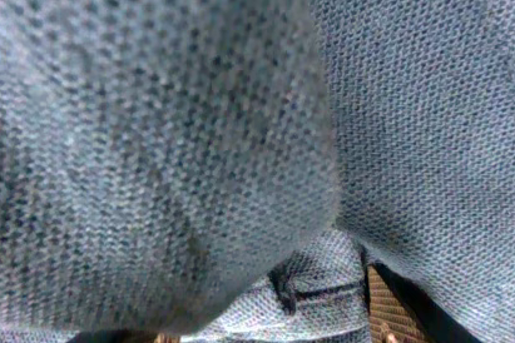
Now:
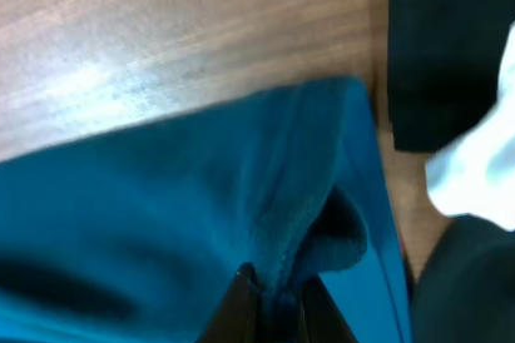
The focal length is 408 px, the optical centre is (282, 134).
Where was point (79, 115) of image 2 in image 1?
out of view
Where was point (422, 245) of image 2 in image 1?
out of view
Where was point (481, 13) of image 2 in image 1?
out of view
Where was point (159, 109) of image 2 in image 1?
out of view
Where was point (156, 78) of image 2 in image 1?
out of view
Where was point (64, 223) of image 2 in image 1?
out of view
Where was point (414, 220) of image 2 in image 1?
out of view
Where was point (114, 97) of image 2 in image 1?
out of view
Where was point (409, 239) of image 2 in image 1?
out of view
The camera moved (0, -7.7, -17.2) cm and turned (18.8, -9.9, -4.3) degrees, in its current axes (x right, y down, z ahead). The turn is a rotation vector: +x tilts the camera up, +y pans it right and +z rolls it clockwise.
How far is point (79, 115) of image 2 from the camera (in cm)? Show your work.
Match in image 1: out of view, so can't triangulate
Depth by eye ≈ 26.2 cm
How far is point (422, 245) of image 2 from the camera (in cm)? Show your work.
Match in image 1: out of view, so can't triangulate
Depth by eye ≈ 21.7 cm
